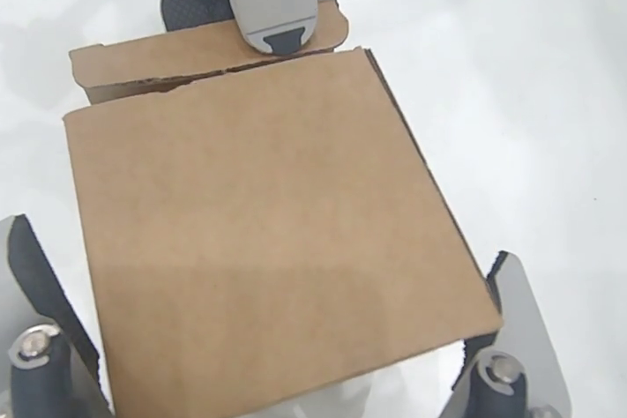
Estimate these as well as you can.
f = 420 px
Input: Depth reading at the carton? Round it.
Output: 10 centimeters
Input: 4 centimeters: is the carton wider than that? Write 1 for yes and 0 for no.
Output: 1
